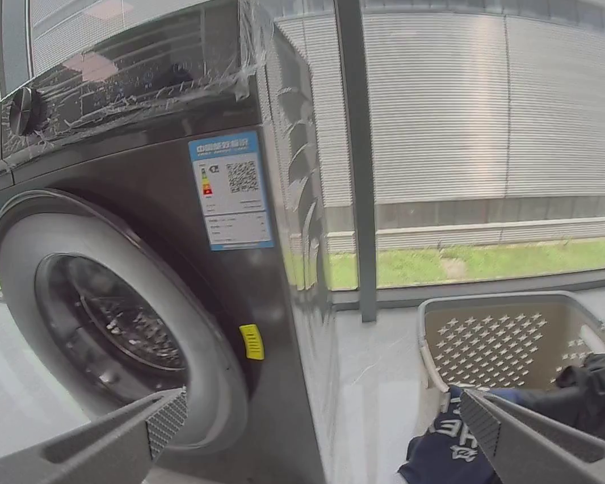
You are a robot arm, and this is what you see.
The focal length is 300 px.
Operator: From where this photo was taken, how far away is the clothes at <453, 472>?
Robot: 35.9 centimetres
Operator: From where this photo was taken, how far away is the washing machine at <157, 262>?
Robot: 27.0 centimetres
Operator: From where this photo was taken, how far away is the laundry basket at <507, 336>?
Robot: 57.0 centimetres
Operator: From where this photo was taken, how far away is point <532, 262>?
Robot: 107.5 centimetres
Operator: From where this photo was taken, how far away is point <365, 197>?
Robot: 90.0 centimetres
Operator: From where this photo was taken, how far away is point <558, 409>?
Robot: 31.9 centimetres
